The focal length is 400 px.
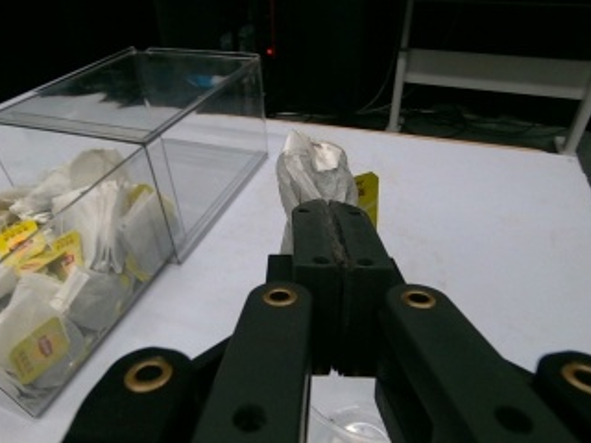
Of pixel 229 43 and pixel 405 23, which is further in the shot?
pixel 229 43

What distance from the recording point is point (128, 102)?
42.8 centimetres

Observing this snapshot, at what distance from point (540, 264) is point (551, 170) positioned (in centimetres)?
15.6

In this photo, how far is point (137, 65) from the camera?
0.427 metres

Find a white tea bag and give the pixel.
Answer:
(314, 174)

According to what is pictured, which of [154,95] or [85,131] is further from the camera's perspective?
[154,95]

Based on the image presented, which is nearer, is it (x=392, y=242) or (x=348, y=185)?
(x=348, y=185)

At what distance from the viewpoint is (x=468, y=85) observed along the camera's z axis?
1.733 metres

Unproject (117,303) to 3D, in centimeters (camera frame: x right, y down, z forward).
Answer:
(-12.0, 5.6, 27.0)

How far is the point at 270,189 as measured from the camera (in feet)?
1.320

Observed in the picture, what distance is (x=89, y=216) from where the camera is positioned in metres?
0.240

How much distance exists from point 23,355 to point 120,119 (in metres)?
0.282

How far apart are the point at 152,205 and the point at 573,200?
37.0 centimetres

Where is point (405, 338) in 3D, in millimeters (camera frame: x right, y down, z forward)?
(17, 19, 64)

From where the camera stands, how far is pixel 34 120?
0.285m

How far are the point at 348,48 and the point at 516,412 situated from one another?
5.516ft

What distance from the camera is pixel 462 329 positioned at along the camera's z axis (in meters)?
0.064

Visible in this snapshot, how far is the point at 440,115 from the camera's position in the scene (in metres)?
2.058
